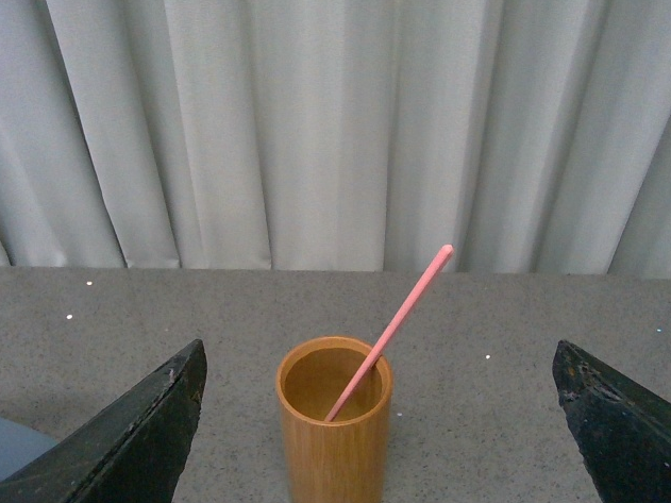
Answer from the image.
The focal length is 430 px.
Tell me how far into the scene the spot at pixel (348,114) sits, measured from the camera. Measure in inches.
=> approximately 20.5 inches
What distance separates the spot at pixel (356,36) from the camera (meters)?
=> approximately 0.476 meters
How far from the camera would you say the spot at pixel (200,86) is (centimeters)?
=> approximately 49.4 centimeters
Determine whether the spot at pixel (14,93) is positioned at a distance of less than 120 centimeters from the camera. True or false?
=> true
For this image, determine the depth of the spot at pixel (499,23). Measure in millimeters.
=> approximately 498 millimeters
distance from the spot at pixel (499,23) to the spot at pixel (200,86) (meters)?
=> approximately 0.359 meters
